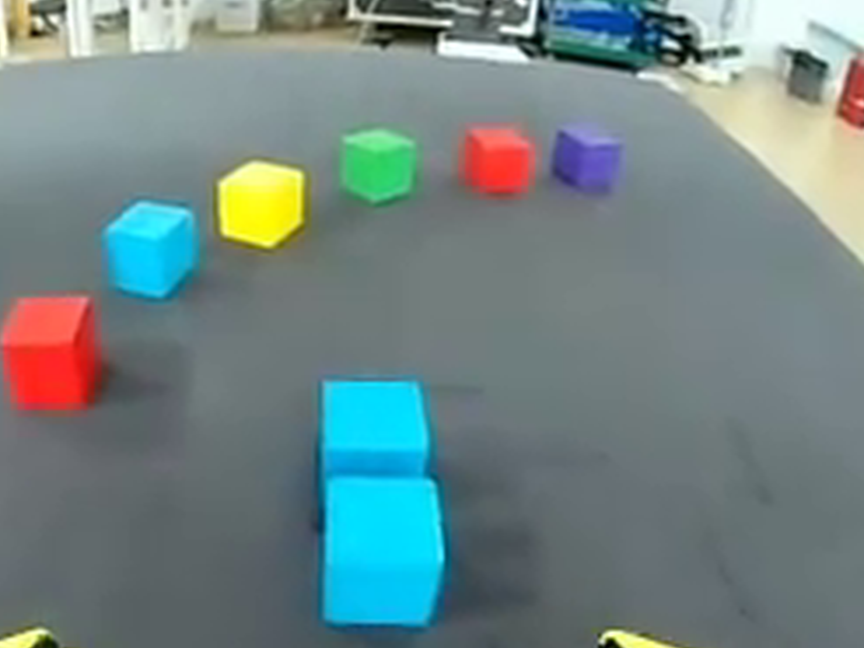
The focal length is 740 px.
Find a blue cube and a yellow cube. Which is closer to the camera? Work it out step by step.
Blue cube: pixel (383, 541), depth ~ 18.5 cm
Yellow cube: pixel (267, 197), depth ~ 34.2 cm
Compare the depths: 18.5 < 34.2
Closer: blue cube
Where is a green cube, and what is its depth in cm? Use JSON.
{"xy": [376, 155], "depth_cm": 38.6}
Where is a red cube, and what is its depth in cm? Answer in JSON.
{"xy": [47, 341], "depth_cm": 24.3}
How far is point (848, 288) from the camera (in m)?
0.37
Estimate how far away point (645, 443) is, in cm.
26.1
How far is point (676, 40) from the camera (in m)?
3.83
